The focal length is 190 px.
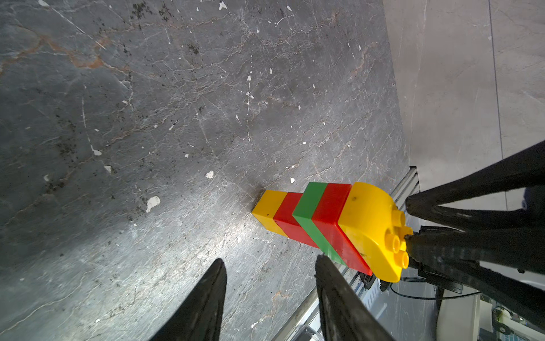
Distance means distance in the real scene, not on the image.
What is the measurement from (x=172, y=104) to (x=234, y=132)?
0.062 meters

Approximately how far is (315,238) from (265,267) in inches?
3.91

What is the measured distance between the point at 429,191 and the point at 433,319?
77.7 cm

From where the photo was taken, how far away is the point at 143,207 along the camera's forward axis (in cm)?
15.1

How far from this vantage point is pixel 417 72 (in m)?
0.526

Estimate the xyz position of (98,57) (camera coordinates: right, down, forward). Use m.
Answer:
(-0.126, -0.072, 0.138)

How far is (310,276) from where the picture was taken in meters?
0.269

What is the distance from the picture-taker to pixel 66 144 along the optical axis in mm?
126

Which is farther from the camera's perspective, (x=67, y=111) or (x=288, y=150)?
(x=288, y=150)

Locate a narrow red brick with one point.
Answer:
(290, 219)

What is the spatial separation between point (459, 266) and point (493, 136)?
0.582m

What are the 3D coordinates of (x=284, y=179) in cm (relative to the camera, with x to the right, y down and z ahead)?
(1.7, 1.9, 24.7)

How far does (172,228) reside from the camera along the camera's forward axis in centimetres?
16.3

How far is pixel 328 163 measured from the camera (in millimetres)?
310

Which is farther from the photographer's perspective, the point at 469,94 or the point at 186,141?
the point at 469,94

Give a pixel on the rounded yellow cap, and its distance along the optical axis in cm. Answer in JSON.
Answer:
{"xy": [368, 218], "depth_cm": 11.2}

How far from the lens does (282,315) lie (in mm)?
234

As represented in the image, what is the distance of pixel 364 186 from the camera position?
0.411 ft

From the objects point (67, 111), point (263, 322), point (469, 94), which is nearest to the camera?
point (67, 111)
